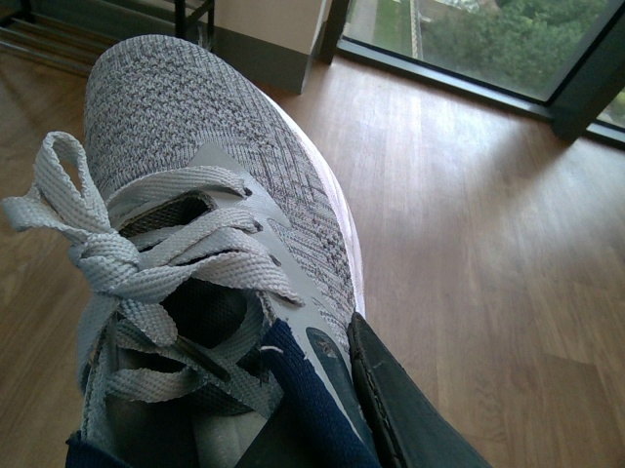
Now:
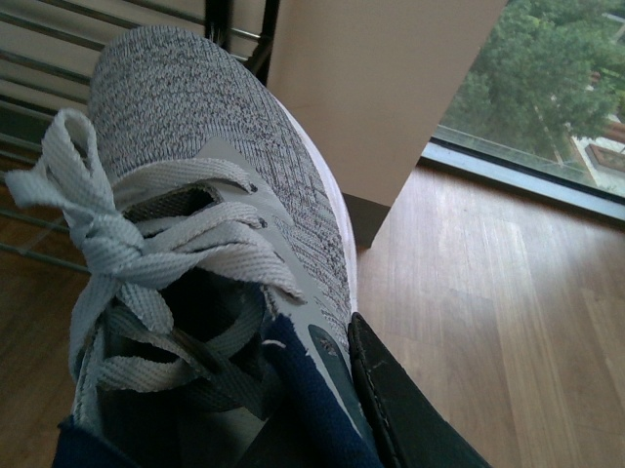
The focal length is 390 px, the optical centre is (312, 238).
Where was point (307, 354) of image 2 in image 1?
on the gripper
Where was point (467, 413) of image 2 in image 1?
[464, 413]
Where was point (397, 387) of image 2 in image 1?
on the gripper
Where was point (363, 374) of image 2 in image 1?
on the gripper
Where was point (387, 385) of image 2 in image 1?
on the gripper
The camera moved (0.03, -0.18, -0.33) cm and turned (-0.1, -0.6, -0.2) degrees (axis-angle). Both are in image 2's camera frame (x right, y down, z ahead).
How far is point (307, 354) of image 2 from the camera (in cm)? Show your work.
Same point in image 1: it moves with the camera, so can't triangulate
Depth ~ 6.9 cm
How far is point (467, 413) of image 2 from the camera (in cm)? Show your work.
Same point in image 1: (464, 413)
Lens distortion: small
Without the rotation = (464, 413) rotated by (0.1, 0.6, 0.2) degrees = (468, 413)
Disparity in x = 468 - 467 = 1 px, too small to triangulate
Depth ~ 62.0 cm
